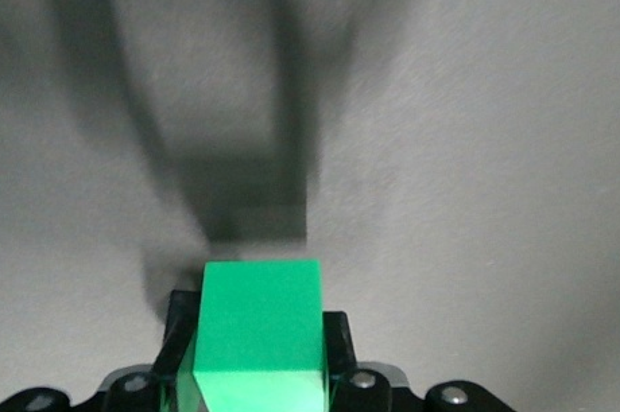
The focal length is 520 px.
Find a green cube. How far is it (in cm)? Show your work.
Pixel: (262, 341)
Edges: (196, 339), (323, 337)
Size in the image = √((323 − 196)² + (339 − 337)²) = 127 px
True size ≈ 3.4 cm
Depth = focal length × true size ÷ size in the image = 520 × 3.4 ÷ 127 = 13.9 cm
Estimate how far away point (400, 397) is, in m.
0.120
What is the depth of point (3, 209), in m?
0.170
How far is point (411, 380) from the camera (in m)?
0.264
